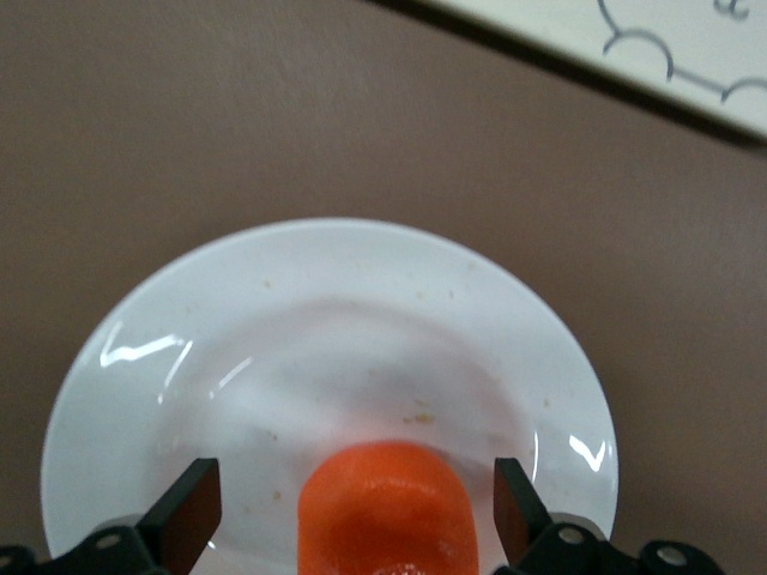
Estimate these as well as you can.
tool-frame planar gripper move to the small red-orange orange at [386, 503] (cm): right 1.0, down 1.2
